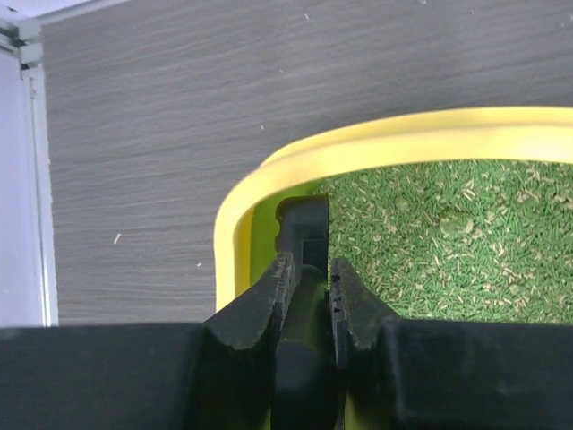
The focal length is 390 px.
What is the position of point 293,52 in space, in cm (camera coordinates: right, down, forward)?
(0.7, -14.7, 35.0)

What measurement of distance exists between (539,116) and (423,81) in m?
0.127

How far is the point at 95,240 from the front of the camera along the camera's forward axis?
1.435ft

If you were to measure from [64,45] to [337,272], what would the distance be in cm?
47.7

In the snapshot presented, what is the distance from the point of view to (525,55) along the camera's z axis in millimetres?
280

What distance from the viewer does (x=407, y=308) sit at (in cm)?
28.8

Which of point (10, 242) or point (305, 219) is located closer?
point (305, 219)

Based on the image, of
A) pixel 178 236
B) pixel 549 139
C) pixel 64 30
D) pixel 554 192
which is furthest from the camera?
pixel 64 30

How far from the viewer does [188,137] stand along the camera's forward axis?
15.40 inches

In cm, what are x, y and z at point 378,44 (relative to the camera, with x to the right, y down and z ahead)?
(7.8, -14.4, 32.1)

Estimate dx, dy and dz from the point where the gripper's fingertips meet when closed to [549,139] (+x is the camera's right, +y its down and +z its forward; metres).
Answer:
(0.102, -0.051, 0.006)

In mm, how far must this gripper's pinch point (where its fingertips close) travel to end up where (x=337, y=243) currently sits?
166

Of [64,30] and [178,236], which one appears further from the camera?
[64,30]

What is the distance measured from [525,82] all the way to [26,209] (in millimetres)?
585

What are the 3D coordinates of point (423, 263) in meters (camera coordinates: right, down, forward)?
(0.104, 0.037, 0.287)

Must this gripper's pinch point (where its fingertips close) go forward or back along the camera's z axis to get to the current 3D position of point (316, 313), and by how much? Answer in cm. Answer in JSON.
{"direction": "back", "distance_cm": 5.4}

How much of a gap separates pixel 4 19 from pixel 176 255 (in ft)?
1.223

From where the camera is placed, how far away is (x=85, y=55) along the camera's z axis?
1.449ft

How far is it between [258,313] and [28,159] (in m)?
0.545

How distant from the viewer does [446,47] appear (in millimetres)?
301

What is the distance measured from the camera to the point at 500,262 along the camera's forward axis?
270 millimetres

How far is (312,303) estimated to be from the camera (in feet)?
0.339

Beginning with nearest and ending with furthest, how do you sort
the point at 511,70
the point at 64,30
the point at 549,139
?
the point at 549,139 → the point at 511,70 → the point at 64,30

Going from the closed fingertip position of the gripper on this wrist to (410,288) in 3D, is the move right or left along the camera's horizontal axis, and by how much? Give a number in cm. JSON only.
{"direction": "right", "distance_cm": 8.6}

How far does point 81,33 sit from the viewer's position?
1.457 ft

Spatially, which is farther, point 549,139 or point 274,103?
point 274,103
